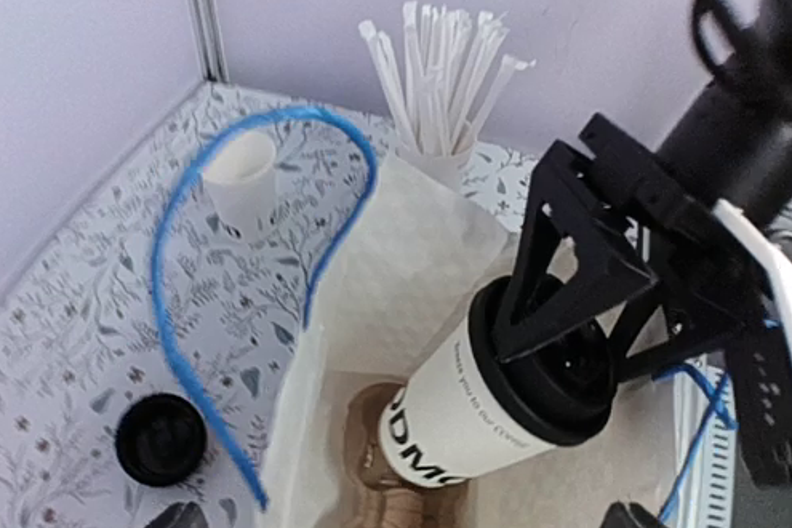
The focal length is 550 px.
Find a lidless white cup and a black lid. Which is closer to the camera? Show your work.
Lidless white cup: pixel (253, 205), depth ≈ 57.1 cm
Black lid: pixel (160, 436), depth ≈ 46.0 cm
Depths: 46.0 < 57.1
Closer: black lid
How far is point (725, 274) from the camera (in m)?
0.182
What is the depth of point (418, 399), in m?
0.280
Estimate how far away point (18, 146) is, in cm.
54.1
